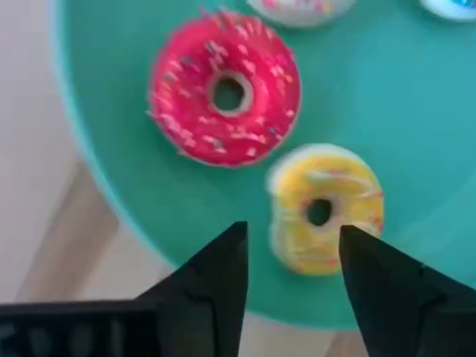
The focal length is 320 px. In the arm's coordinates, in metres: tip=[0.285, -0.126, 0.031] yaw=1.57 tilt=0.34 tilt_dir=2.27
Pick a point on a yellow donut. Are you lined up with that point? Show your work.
Yellow donut: pixel (291, 198)
Going straight down, the gripper lands at: (284, 225)
Offset right in the image ≈ 0.002 m
Offset up in the image ≈ 0.010 m
Image right, in the arm's axes = (cos(yaw), sin(yaw)) = (cos(1.57), sin(1.57)) = (0.001, 1.000)
Image up, in the arm's axes = (-sin(yaw), cos(yaw)) = (-1.000, 0.001)
Move = offset right × image right + offset up × image up = 0.002 × (0.001, 1.000) + 0.010 × (-1.000, 0.001) = (-0.010, 0.002) m
Target = tip + move = (0.285, -0.126) + (-0.010, 0.002) = (0.275, -0.124) m
Length of the move = √((-0.010)² + 0.002²) = 0.010 m
Lined up (within 0.02 m)? 0.010 < 0.02, so yes
